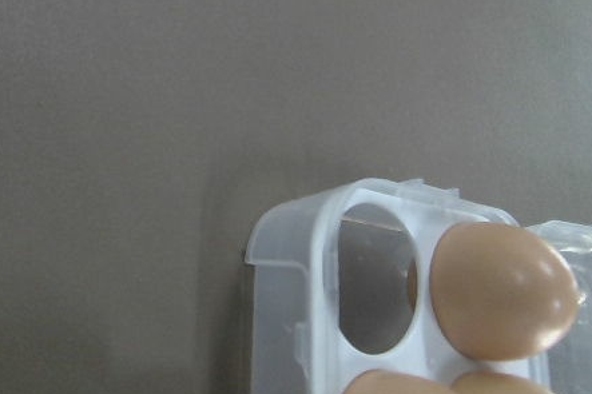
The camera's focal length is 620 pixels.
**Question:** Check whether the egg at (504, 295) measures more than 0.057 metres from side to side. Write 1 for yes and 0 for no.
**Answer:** 0

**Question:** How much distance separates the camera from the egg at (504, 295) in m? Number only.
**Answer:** 0.174

